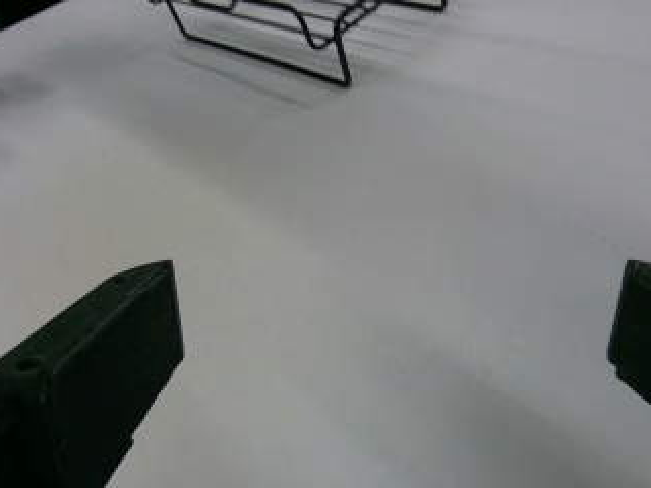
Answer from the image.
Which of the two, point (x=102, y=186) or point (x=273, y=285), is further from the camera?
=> Point (x=102, y=186).
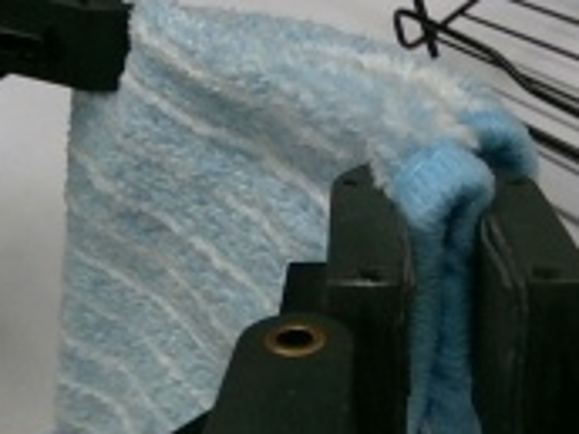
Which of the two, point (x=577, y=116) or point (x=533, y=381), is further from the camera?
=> Point (x=577, y=116).
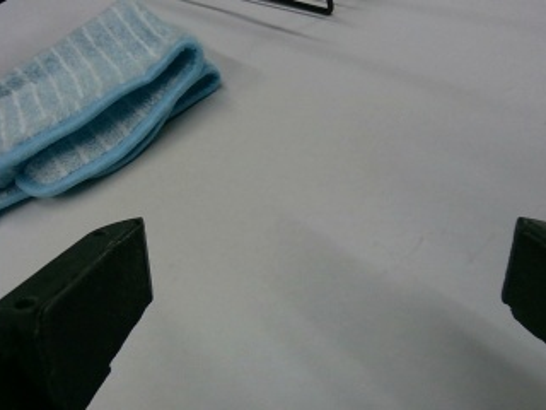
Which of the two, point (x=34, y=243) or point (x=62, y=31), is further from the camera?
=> Point (x=62, y=31).
